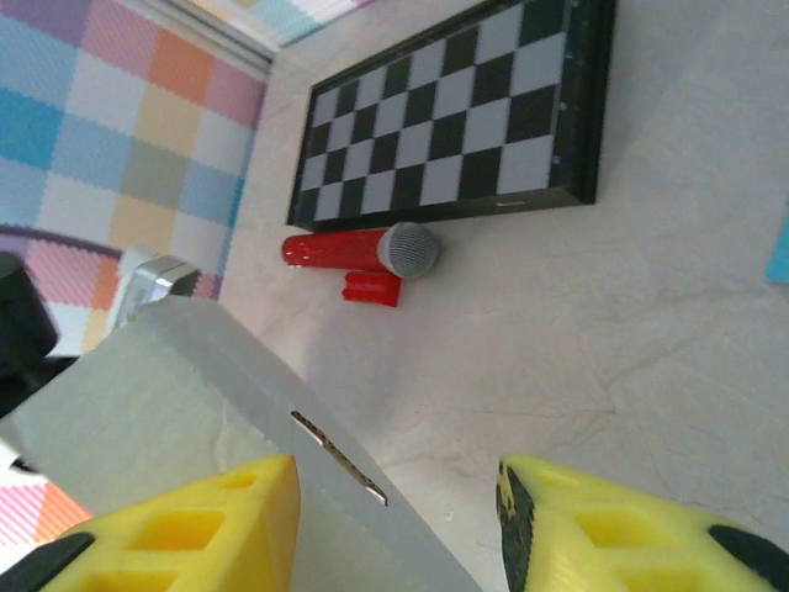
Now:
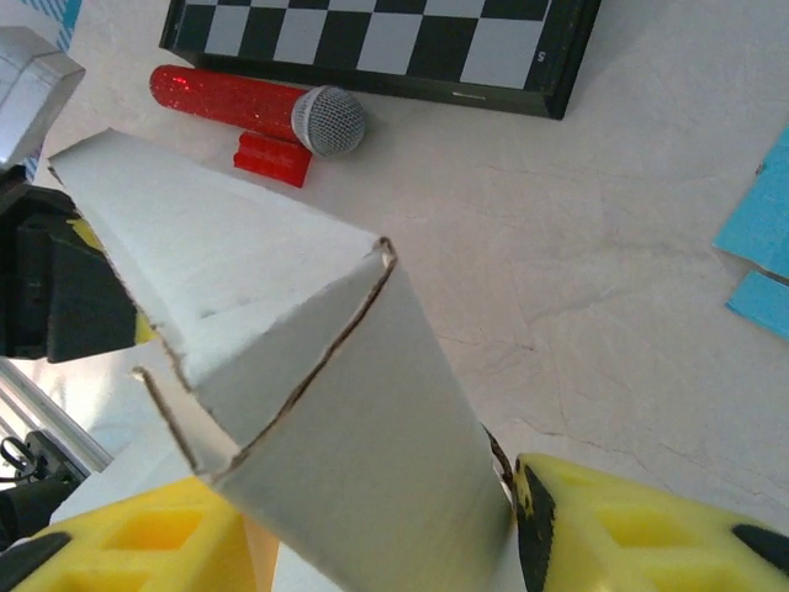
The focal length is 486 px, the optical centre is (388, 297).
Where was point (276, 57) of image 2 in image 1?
[363, 211]
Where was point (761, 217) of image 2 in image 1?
out of view
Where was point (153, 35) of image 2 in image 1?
[282, 217]
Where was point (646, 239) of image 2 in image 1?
[698, 288]
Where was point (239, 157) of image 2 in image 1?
[346, 292]
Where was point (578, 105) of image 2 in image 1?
[606, 188]
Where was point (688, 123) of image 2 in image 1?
[708, 179]
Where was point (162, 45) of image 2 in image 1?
[287, 222]
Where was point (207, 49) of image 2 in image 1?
[316, 218]
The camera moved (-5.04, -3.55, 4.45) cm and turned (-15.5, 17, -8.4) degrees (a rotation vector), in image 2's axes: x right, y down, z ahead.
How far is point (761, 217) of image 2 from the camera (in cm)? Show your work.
In image 1: out of view, so can't triangulate
Depth by eye ≈ 25.1 cm
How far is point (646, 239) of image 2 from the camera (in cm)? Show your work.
In image 1: (698, 288)
Lens distortion: small
With the camera's turn undone = (698, 288) rotated by (15.5, -17, 8.4) degrees = (536, 194)
Shift in x = 536 − 646 = -110 px
Pixels from centre = 536 − 388 = 148 px
Depth = (focal length × move right − pixels from centre × move ahead) ÷ shift = (486 × (-5.04) − 148 × 4.45) ÷ (-110) = (-2449.44 − 658.6) ÷ (-110) = -3108.04 ÷ (-110) = 28.3 cm
